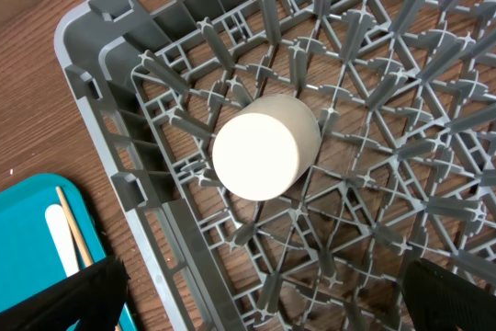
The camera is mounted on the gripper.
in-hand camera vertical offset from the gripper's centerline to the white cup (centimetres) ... up 0.8
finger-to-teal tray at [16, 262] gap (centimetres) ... 37.4
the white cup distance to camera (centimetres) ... 18.4
